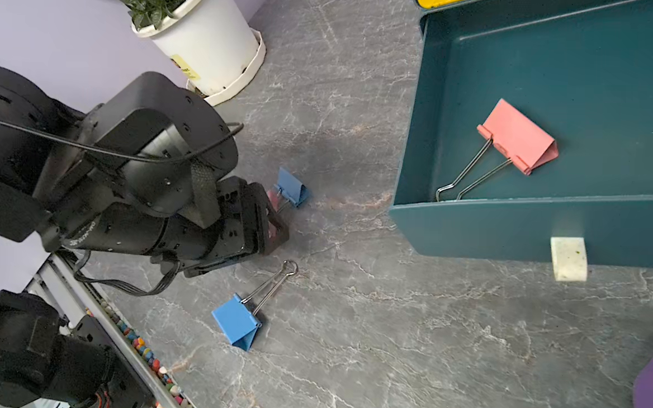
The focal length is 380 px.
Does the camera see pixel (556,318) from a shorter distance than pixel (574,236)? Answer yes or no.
No

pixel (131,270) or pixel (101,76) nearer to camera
Pixel (131,270)

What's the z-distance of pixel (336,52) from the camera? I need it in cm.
Roughly 57.2 cm

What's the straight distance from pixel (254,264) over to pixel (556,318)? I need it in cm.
Roughly 30.0 cm

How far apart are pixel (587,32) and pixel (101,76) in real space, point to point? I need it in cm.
Roughly 66.2 cm

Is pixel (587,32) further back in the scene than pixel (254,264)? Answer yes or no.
No

